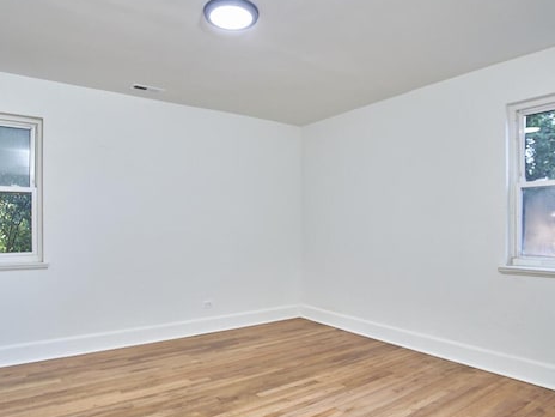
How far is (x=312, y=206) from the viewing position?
532 cm

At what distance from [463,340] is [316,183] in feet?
8.24

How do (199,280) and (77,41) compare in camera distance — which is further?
(199,280)

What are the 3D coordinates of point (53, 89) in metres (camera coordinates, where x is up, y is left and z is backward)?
(1.11, 2.09, -3.75)

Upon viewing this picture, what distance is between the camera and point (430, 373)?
10.9 feet

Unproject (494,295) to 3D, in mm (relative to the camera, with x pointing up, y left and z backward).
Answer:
(-720, -1806, -3376)

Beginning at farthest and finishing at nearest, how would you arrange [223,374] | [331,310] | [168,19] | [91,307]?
[331,310]
[91,307]
[223,374]
[168,19]

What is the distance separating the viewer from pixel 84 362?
3.60 meters

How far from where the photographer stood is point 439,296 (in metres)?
3.78

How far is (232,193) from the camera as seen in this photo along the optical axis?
4.88 m

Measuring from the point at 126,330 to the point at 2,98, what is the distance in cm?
242

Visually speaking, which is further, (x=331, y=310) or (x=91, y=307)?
(x=331, y=310)

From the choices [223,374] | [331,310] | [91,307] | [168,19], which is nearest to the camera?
[168,19]

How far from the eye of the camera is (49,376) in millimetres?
3253

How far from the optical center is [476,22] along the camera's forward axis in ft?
8.64

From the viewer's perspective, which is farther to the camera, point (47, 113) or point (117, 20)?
point (47, 113)

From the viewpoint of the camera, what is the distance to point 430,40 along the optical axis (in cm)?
289

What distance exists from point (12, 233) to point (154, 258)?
1306mm

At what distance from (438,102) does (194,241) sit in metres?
2.92

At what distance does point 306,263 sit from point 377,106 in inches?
86.6

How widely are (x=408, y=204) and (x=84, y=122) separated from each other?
330 cm

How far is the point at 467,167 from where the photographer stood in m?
3.60

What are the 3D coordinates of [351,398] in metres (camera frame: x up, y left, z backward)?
(-1.33, -0.52, -2.86)
